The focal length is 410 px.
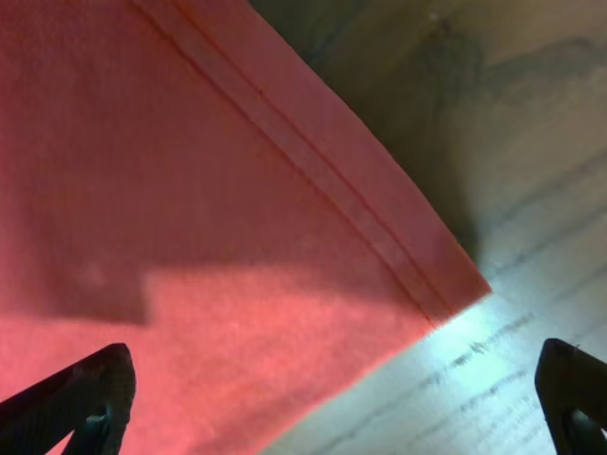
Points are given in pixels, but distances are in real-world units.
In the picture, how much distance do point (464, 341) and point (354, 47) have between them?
8.7cm

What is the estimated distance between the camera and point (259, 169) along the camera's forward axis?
103mm

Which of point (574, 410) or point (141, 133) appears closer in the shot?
point (574, 410)

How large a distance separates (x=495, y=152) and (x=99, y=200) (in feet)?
0.331

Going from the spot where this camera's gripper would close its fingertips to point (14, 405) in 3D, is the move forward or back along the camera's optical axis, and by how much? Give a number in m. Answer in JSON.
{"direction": "back", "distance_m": 0.027}

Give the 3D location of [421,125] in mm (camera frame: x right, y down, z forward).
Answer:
(29, -25, 100)

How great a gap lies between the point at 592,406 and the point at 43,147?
5.16 inches

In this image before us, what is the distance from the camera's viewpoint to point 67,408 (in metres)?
0.075

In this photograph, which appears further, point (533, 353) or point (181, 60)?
point (533, 353)

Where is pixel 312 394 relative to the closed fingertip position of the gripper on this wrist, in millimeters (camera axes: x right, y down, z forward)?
(-3, 16, 28)

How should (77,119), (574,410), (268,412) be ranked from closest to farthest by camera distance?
(574,410) → (77,119) → (268,412)

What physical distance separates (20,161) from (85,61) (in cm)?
3.0

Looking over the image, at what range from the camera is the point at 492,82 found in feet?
0.316

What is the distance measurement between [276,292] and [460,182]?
0.187ft

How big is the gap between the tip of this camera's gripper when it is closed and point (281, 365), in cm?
2.9

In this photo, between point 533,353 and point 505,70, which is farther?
point 533,353

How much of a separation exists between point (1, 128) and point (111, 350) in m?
0.060

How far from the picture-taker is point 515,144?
10.0 cm

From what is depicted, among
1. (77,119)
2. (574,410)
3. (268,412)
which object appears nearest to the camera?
(574,410)

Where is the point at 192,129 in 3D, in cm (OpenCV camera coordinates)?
(-2.6, -2.4, 10.1)

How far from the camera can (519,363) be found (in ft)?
0.391

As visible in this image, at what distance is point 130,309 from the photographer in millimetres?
116

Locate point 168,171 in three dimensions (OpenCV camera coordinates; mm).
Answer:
(-33, -14, 104)

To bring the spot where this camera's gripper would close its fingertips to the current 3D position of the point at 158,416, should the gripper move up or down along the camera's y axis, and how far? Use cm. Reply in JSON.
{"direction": "down", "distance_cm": 2.3}

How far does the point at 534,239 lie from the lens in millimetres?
108

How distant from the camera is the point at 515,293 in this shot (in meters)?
0.112

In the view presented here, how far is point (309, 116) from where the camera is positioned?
0.098 m
